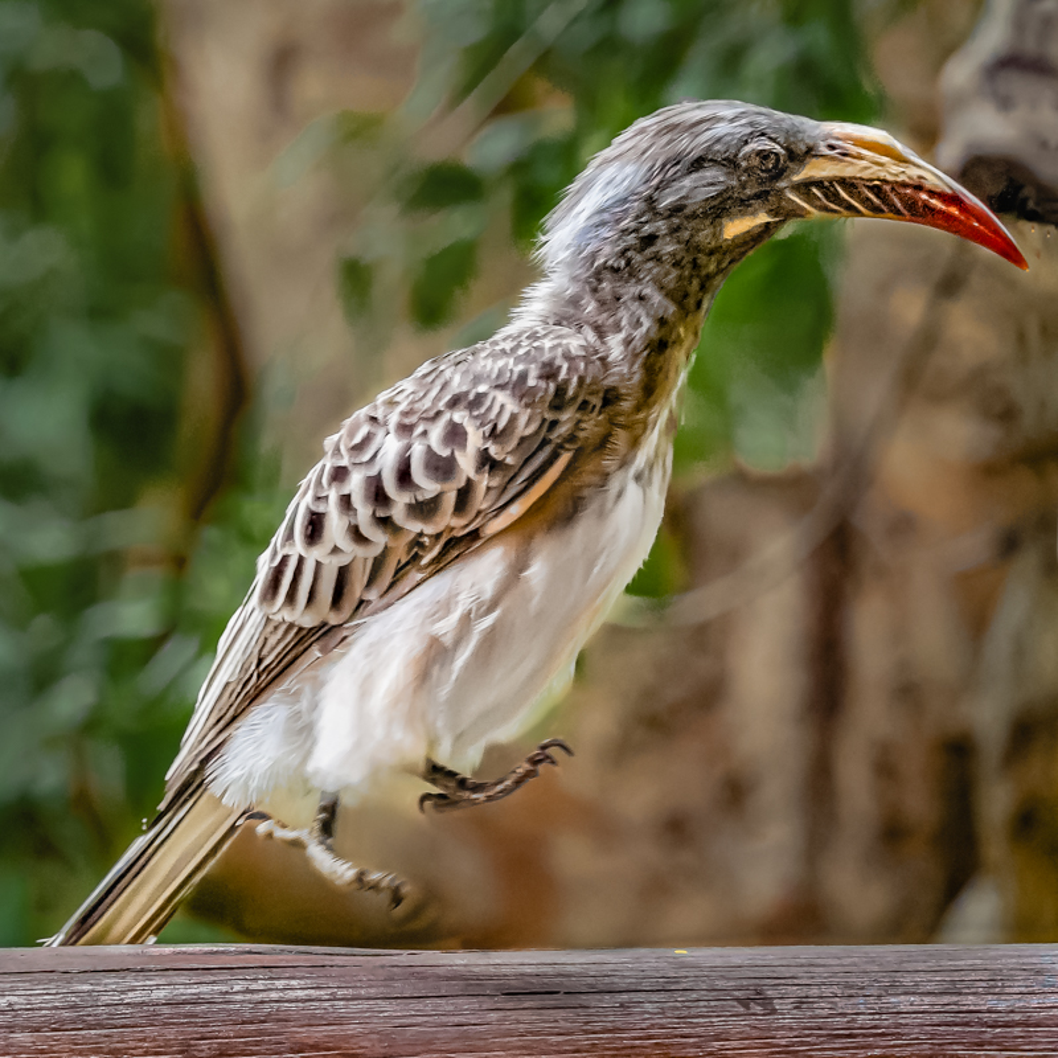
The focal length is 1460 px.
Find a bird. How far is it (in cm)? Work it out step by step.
Pixel: (496, 504)
Endpoints: (119, 940), (813, 121)
Span in pixels = √((813 − 119)² + (940 − 121)²) = 1073 px
Physical span ≈ 32.0 cm
Depth = focal length × physical span / span in pixels = 1460 × 32.0 / 1073 = 43.5 cm
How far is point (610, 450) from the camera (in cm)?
42.7
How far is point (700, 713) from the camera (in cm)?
51.3
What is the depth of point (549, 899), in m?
0.50
